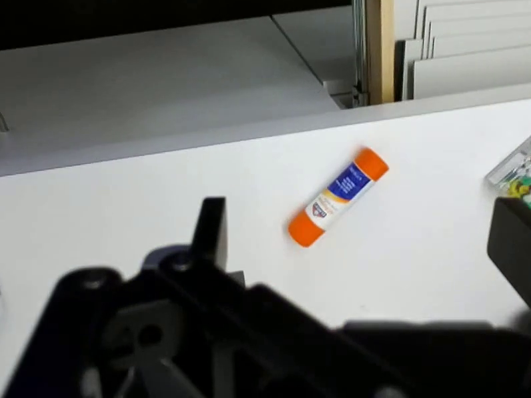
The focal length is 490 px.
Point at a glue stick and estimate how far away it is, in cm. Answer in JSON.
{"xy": [363, 172], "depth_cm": 41.0}
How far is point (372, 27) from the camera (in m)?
0.482
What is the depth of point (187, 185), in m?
0.421
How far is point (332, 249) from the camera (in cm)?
45.9
